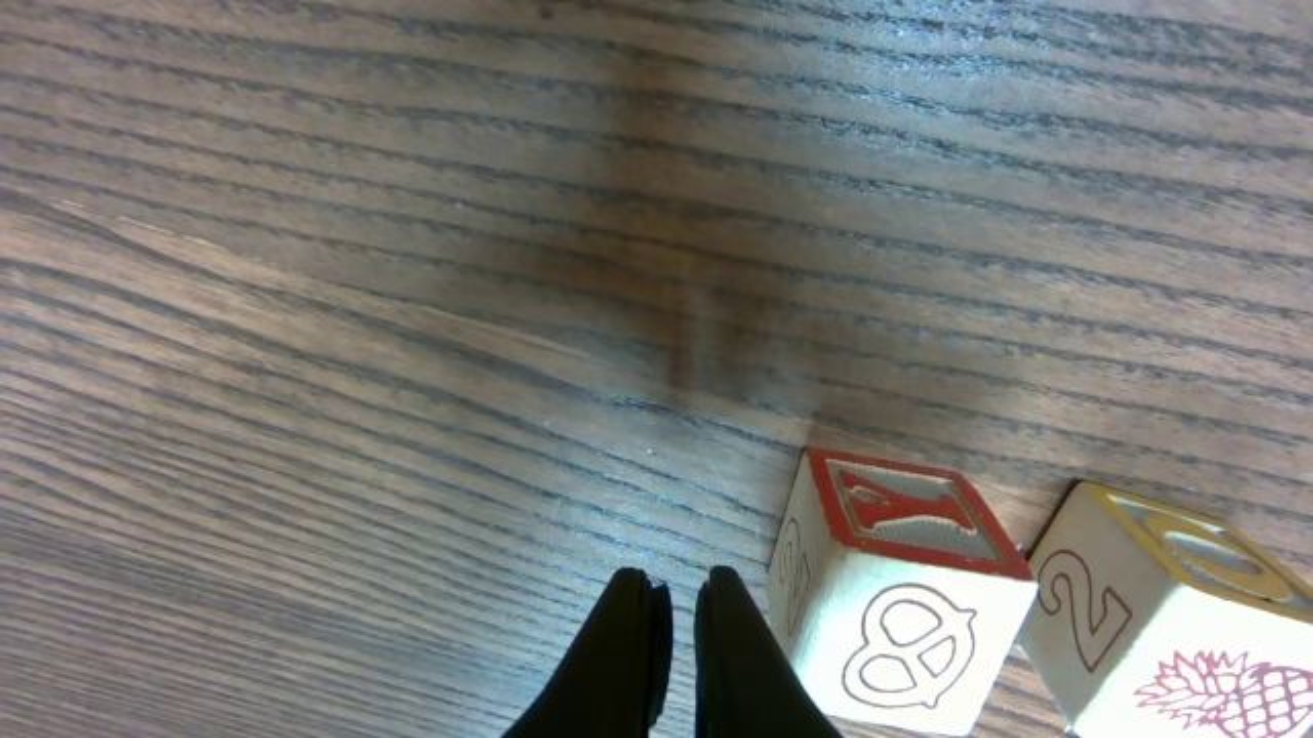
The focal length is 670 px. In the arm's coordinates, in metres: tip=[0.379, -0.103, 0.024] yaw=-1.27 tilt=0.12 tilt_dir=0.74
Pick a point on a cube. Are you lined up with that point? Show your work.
Cube: pixel (899, 591)
Going straight down, the gripper lands at: (662, 495)
Error right in the picture: about 0.034 m
Error up in the picture: about 0.003 m
Picture right, in the arm's axes = (cos(yaw), sin(yaw)) = (cos(-1.27), sin(-1.27)) = (0.296, -0.955)
Picture up, in the arm's axes = (-sin(yaw), cos(yaw)) = (0.955, 0.296)
Move = error right * picture right + error up * picture up = 0.034 * (0.296, -0.955) + 0.003 * (0.955, 0.296) = (0.013, -0.032) m
Goal = tip + move = (0.379, -0.103) + (0.013, -0.032) = (0.392, -0.135) m
Distance to move = sqrt(0.013^2 + (-0.032)^2) = 0.035 m
Lined up (within 0.02 m)? 0.035 >= 0.02, so no
